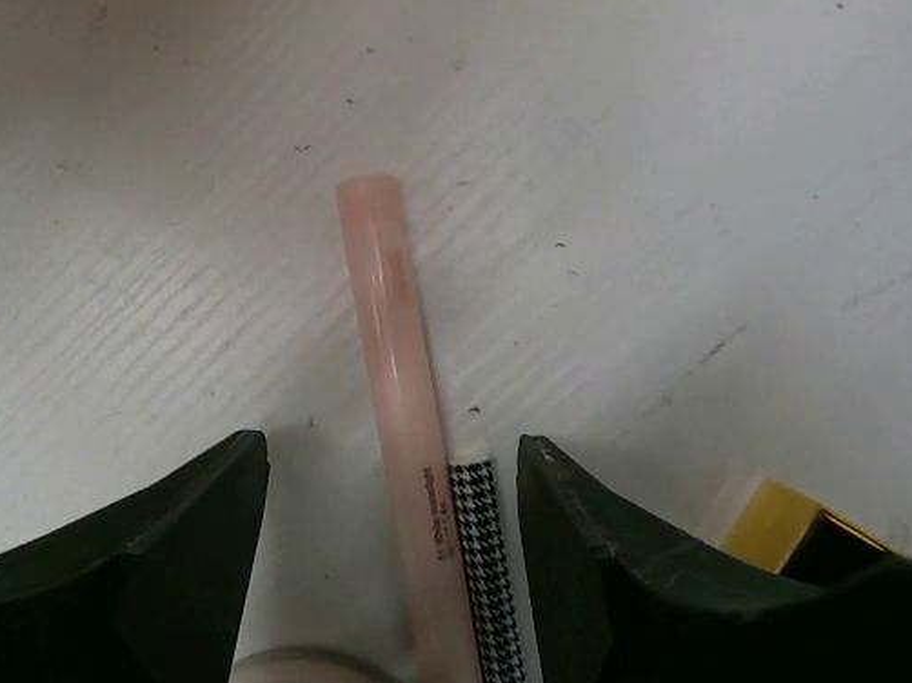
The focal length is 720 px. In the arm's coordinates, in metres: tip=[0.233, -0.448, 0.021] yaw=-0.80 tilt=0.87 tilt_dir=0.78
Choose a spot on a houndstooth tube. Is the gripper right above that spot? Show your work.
Houndstooth tube: pixel (482, 582)
Where the gripper would land: (388, 449)
Error right in the picture ≈ 0.020 m
Error up in the picture ≈ -0.028 m
Picture right, in the arm's axes = (cos(yaw), sin(yaw)) = (cos(-0.80), sin(-0.80)) = (0.697, -0.717)
Picture up, in the arm's axes = (-sin(yaw), cos(yaw)) = (0.717, 0.697)
Move = error right × picture right + error up × picture up = 0.020 × (0.697, -0.717) + (-0.028) × (0.717, 0.697) = (-0.006, -0.034) m
Target = tip + move = (0.233, -0.448) + (-0.006, -0.034) = (0.227, -0.482) m
Distance to move = √((-0.006)² + (-0.034)²) = 0.035 m
Lined up (within 0.02 m)? 0.035 ≥ 0.02, so no
